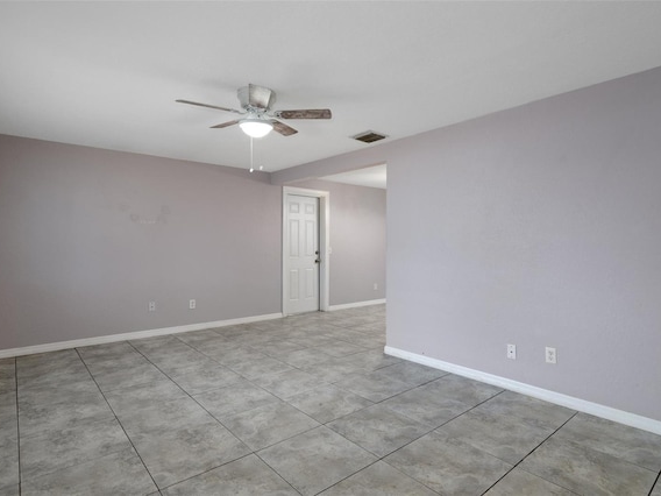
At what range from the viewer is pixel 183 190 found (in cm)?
536

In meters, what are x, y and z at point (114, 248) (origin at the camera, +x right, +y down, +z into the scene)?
(-2.81, 0.01, 4.85)

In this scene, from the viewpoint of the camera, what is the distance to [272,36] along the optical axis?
214cm

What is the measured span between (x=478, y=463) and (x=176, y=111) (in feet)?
11.7

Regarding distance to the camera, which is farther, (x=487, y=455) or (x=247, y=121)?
(x=247, y=121)

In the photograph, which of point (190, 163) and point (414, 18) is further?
point (190, 163)

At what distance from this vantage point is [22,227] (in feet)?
14.0

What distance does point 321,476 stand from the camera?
2019mm

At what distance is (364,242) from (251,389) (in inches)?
184

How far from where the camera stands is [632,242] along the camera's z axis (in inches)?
101

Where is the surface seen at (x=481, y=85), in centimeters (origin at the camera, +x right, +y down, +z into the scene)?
(114, -123, 277)

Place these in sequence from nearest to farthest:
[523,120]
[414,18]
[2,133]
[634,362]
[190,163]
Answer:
[414,18], [634,362], [523,120], [2,133], [190,163]

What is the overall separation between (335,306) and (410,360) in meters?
3.13

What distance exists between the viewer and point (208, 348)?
14.9 ft

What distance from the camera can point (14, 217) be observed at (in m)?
4.22

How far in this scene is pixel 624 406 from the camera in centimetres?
259

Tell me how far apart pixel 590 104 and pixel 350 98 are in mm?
1826

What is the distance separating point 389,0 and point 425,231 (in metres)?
2.43

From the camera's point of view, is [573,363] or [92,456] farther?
[573,363]

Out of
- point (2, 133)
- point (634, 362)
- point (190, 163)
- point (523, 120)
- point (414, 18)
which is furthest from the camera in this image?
point (190, 163)

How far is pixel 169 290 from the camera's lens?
5265 mm

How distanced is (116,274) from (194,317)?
1.22 m

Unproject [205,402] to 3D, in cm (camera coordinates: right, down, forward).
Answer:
(-101, 125, 300)
